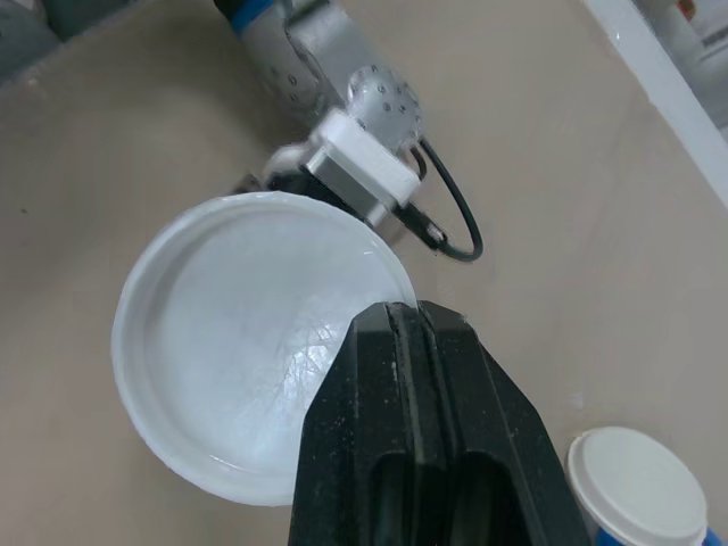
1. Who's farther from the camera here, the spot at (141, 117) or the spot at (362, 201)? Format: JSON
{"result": "spot at (141, 117)"}
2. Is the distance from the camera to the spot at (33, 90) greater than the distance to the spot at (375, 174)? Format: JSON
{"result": true}
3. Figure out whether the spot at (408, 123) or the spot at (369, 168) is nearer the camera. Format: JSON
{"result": "spot at (369, 168)"}
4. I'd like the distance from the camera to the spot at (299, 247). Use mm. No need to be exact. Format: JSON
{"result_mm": 97}
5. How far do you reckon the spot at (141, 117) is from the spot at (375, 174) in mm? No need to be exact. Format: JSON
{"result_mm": 153}
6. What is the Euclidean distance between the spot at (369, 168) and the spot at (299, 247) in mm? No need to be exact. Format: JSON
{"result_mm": 94}
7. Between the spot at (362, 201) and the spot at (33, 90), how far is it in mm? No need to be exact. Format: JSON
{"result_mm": 186}
